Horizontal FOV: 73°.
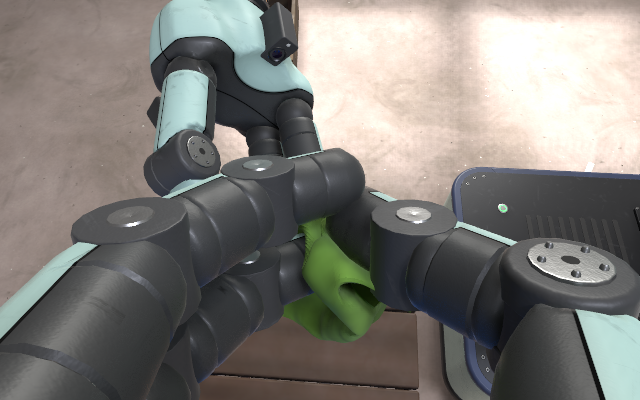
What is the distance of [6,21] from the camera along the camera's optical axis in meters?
1.639

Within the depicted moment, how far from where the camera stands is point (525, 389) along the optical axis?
0.069 metres

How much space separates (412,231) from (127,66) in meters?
1.630

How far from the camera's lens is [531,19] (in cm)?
158.5

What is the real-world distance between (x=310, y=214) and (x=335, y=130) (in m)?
1.251

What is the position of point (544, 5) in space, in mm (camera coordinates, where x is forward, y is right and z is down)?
(1621, 836, -724)

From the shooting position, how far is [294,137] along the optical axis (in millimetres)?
279

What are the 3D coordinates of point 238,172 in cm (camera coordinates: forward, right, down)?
(12.0, -2.2, -0.8)

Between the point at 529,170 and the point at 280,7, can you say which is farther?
the point at 529,170

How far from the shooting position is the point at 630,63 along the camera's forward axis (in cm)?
147.0

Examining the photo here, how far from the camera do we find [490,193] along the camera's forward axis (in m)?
0.942

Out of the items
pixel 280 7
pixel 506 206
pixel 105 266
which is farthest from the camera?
pixel 506 206

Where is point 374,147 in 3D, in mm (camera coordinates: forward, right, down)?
(1325, 166, -160)

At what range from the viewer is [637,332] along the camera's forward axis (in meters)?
0.077

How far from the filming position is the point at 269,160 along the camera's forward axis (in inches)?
5.07

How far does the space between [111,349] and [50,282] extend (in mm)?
17

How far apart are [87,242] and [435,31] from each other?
1.669m

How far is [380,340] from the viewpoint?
24.57 inches

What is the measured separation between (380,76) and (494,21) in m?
0.505

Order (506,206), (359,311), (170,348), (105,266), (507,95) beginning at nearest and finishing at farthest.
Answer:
1. (105,266)
2. (170,348)
3. (359,311)
4. (506,206)
5. (507,95)

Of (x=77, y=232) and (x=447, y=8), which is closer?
(x=77, y=232)

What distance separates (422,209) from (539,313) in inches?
1.94

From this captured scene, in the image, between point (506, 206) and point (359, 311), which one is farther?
point (506, 206)
